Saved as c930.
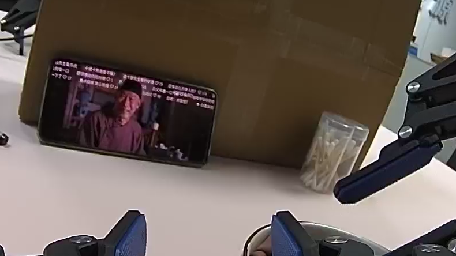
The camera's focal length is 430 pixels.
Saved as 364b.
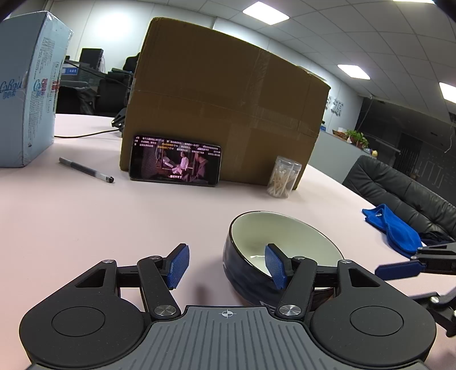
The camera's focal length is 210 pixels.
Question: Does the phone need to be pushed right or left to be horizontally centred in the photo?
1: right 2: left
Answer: 1

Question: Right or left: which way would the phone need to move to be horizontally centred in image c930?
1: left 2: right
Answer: 2

